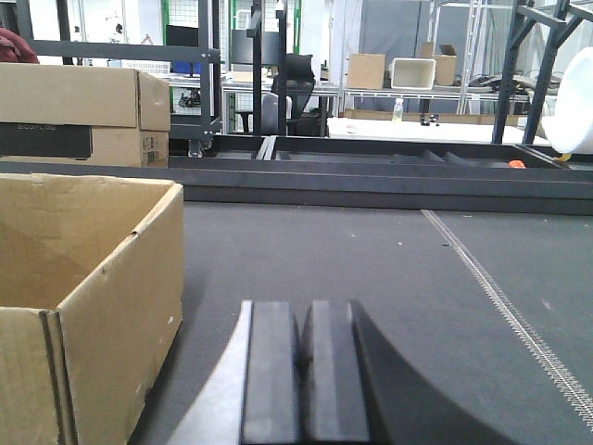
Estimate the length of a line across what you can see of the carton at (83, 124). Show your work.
Actual size ≈ 22.3 cm
Edge pixels: (82, 163), (86, 66)
Apparent size = √((86 − 82)² + (163 − 66)²) = 97 px
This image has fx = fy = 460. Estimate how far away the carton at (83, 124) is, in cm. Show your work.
Distance from the camera = focal length × actual size / apparent size = 460 × 22.3 / 97 = 105.8 cm
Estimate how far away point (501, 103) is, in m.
2.172
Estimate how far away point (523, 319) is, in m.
0.636
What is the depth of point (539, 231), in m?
0.938
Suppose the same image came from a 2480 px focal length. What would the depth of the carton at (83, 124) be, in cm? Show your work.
Distance from the camera = focal length × actual size / apparent size = 2480 × 22.3 / 97 = 570.1 cm
